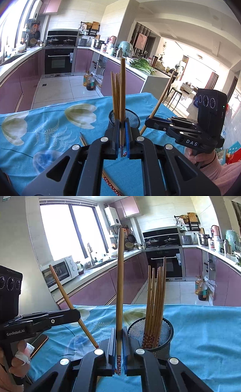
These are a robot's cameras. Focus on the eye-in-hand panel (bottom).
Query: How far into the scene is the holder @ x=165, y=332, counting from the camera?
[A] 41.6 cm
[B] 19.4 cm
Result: B
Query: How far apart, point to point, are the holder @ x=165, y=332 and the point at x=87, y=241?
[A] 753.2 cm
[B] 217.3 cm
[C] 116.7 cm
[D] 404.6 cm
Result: B
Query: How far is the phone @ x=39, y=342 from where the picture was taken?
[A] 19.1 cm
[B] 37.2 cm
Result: B
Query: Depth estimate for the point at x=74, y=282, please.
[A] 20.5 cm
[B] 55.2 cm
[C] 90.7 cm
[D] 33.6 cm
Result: C
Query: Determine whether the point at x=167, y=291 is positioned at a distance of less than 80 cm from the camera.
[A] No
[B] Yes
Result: A
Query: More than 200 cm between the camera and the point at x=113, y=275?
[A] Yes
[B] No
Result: B
